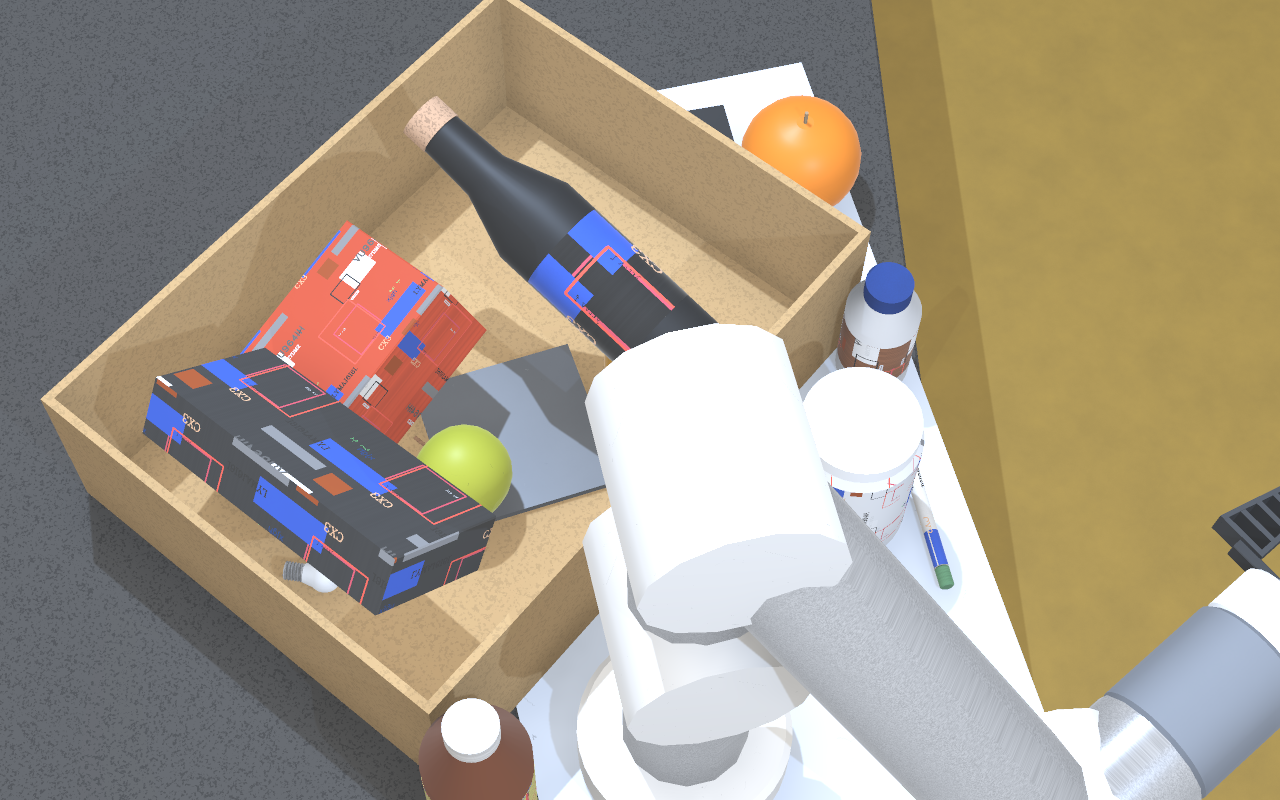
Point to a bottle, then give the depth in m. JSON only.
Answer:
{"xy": [880, 321], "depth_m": 1.233}

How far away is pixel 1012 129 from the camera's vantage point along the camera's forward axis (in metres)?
2.344

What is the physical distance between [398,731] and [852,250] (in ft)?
1.286

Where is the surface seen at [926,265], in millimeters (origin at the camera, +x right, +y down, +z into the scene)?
(322, -151, 2250)

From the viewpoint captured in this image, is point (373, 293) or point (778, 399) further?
point (373, 293)

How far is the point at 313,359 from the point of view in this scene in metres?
1.188

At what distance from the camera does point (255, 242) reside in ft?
4.042

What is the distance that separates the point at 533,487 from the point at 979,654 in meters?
0.382

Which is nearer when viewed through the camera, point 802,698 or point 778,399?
point 778,399

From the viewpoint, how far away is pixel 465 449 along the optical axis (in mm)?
1195

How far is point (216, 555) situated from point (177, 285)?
0.556 feet

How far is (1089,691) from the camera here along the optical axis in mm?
2005

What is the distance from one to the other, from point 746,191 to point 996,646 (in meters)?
0.323

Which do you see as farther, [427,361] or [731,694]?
[427,361]

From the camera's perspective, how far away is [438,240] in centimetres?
134.7

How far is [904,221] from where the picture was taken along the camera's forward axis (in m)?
2.278

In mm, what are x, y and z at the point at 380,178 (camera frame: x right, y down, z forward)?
(-171, -146, 1314)

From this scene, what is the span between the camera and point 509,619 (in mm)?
1088
